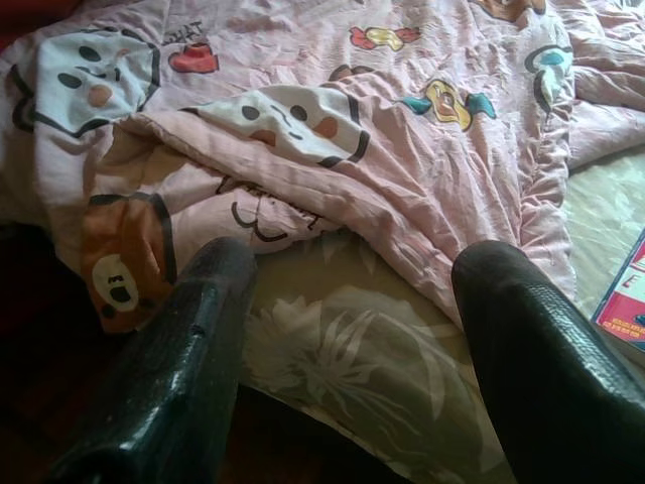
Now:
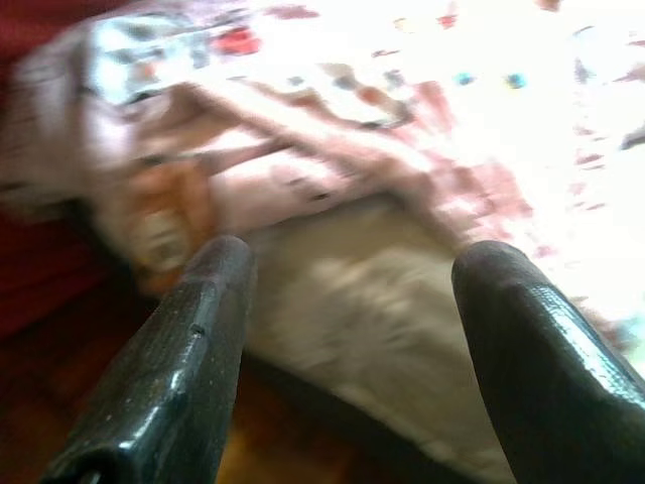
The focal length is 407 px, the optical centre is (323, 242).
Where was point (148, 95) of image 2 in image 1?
[101, 123]
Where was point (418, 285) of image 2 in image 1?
[378, 322]
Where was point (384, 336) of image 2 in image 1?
[345, 370]
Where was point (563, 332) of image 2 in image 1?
on the gripper
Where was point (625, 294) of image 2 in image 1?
hidden
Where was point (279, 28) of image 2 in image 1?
[240, 43]
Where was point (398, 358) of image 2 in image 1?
[359, 390]
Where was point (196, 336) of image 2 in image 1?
on the gripper
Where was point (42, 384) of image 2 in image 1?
[8, 402]
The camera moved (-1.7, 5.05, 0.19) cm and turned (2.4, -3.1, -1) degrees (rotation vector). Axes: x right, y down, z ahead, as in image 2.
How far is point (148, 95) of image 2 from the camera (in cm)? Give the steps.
Same point in image 1: (101, 123)
Lens distortion: small
With the camera's turn undone = (101, 123) rotated by (-2.4, 3.1, 1) degrees = (133, 141)
Disparity in y = 141 − 95 = 46 px
Pixels from centre = 141 − 242 = -101 px
Depth = (focal length × move down − pixels from centre × move ahead) / disparity = (407 × 5.05 − (-101) × 0.19) / 46 = (2055.35 − (-19.19)) / 46 = 2074.54 / 46 = 45.1 cm
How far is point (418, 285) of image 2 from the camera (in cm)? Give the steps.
Same point in image 1: (378, 322)
Lens distortion: small
With the camera's turn undone = (378, 322) rotated by (-2.4, 3.1, 1) degrees = (400, 342)
Disparity in y = 342 − 285 = 57 px
Pixels from centre = 342 − 242 = 100 px
Depth = (focal length × move down − pixels from centre × move ahead) / disparity = (407 × 5.05 − 100 × 0.19) / 57 = (2055.35 − 19) / 57 = 2036.35 / 57 = 35.7 cm
